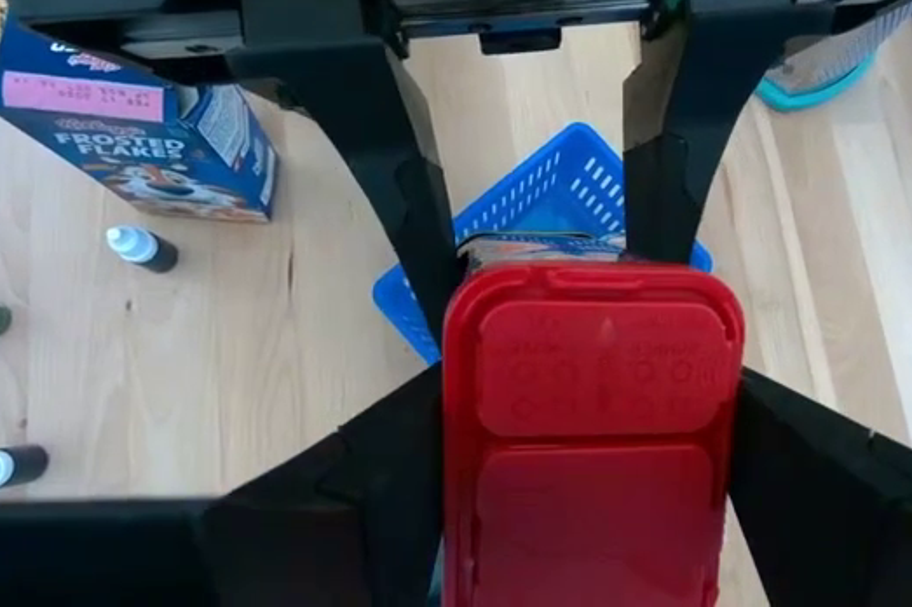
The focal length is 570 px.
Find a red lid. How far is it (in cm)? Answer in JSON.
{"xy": [592, 356], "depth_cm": 8.5}
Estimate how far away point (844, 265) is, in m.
0.392
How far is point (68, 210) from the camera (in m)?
0.323
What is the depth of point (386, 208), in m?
0.118
